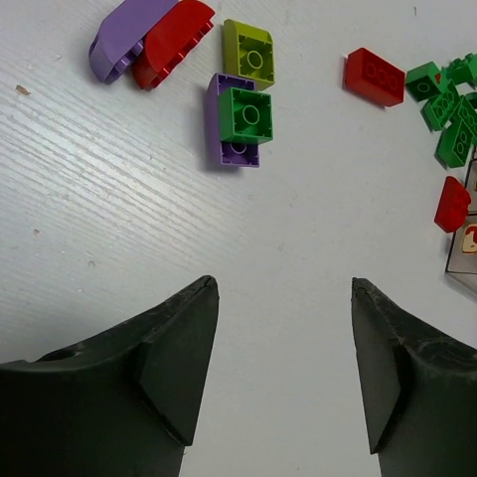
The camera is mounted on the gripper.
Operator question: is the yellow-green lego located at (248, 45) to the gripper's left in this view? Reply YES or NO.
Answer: YES
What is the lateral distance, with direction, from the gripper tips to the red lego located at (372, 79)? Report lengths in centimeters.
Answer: 7.3 cm to the right to line up with the red lego located at (372, 79).
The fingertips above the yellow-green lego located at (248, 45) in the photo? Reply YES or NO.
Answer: NO.
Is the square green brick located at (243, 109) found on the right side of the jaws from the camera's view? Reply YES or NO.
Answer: NO
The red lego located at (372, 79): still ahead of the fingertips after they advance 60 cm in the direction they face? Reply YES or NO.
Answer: NO
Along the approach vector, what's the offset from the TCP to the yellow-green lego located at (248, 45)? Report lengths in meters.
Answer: 0.214 m in the pointing direction.
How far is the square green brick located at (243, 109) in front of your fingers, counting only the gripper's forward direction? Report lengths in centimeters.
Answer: About 14.9 cm along the axis.
